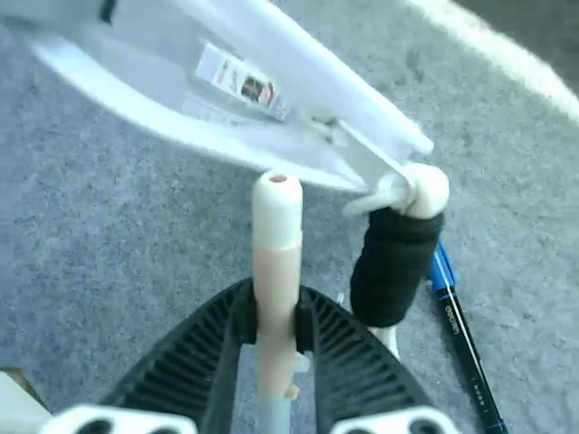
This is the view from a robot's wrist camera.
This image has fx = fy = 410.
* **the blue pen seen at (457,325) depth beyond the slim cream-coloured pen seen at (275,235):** 4 inches.
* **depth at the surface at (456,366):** 9 inches.
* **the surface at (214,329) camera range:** 4 inches.
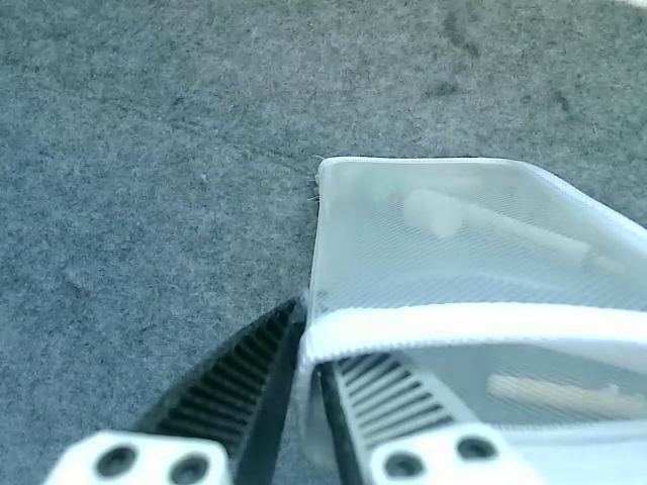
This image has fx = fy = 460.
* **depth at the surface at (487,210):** 10 inches.
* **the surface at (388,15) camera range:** 11 inches.
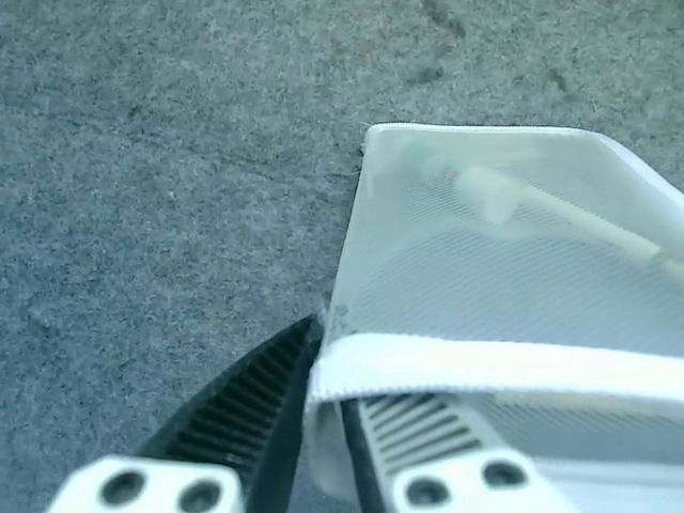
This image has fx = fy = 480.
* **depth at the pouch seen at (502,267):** 10 inches.
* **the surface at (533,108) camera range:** 11 inches.
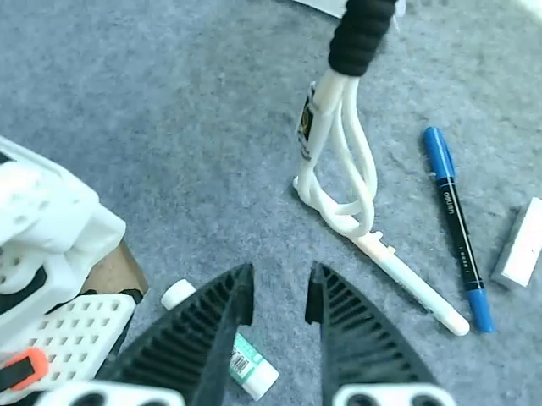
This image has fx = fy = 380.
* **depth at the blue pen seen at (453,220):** 10 inches.
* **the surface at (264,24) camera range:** 12 inches.
